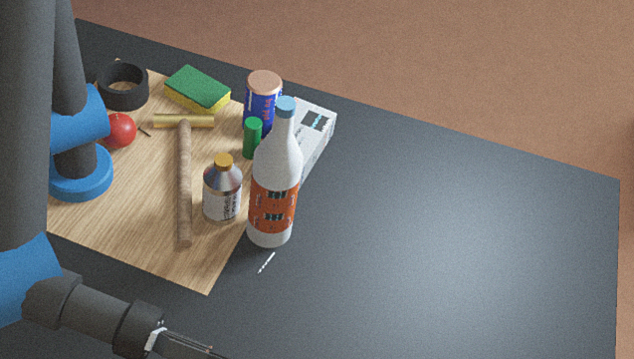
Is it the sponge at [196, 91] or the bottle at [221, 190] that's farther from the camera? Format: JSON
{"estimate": "sponge"}
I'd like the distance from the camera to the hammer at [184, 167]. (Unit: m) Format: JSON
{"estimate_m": 1.37}
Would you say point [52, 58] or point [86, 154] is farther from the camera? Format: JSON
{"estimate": "point [86, 154]"}
